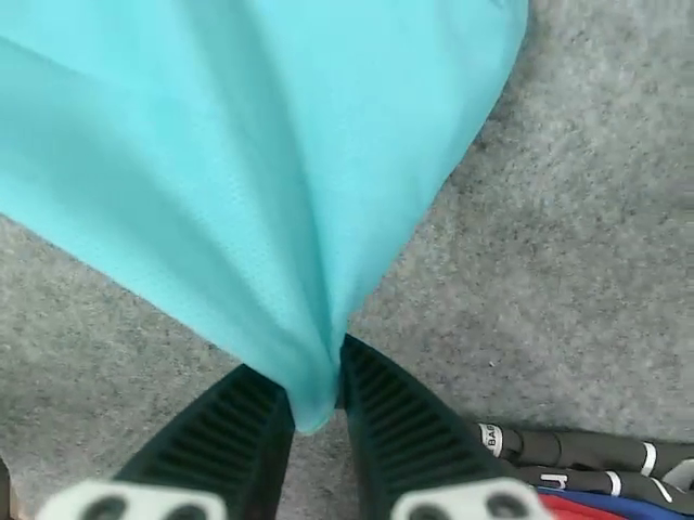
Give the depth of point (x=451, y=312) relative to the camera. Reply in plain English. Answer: Relative to the camera, point (x=451, y=312) sits at a depth of 21.4 centimeters.
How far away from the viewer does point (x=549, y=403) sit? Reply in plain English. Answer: Relative to the camera, point (x=549, y=403) sits at a depth of 23.5 centimeters.
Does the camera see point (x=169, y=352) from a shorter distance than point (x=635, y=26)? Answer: no
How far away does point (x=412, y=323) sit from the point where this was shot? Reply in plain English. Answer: From the viewpoint of this photo, point (x=412, y=323) is 21.7 centimeters away.
